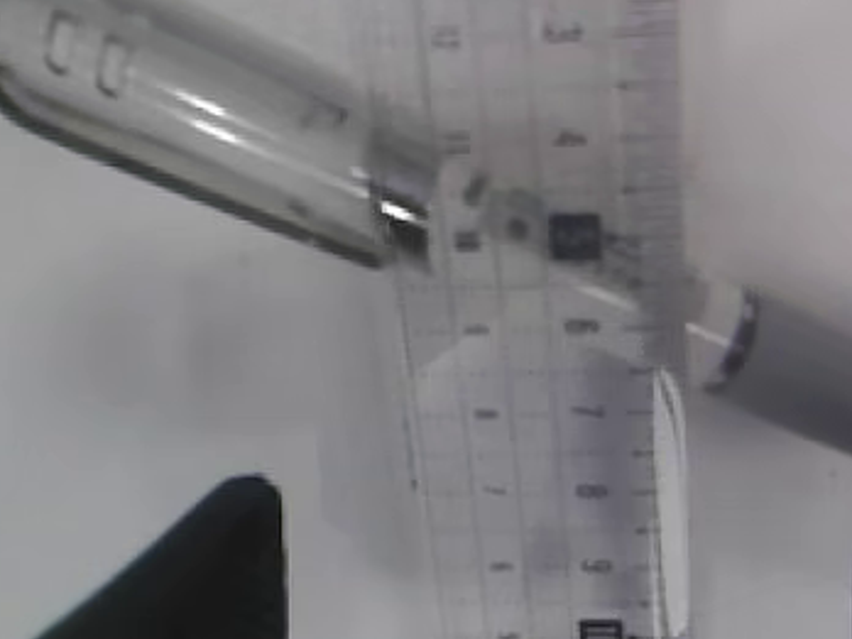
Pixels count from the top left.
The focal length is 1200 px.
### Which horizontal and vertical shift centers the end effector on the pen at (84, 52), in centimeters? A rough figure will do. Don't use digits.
left by four centimetres, then up by five centimetres

